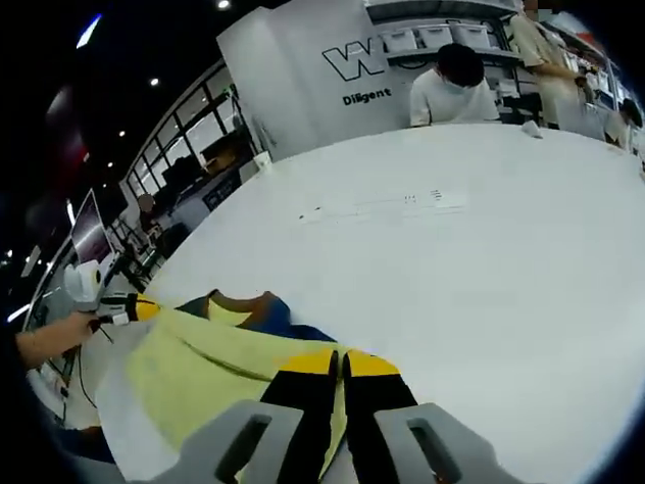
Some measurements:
Depth ordering question: the spot at (371, 215) in front of the spot at (225, 121) relative to the camera? Answer yes or no.

yes

what is distance of the spot at (437, 219) to the camera
Measure in inches. Roughly is fine.

10 in

Which of the spot at (419, 282) or the spot at (280, 158) is the shorter distance from the camera?

the spot at (419, 282)

For this image, is the spot at (255, 258) less than 5.6 in away from the camera? Answer yes or no.

no

Checking: how far is the spot at (307, 134) from my camera right now, in inches? Roughly is fine.

88 in

The spot at (225, 121) to the spot at (307, 134), how far, in inches? Roughly is fine.

71 in

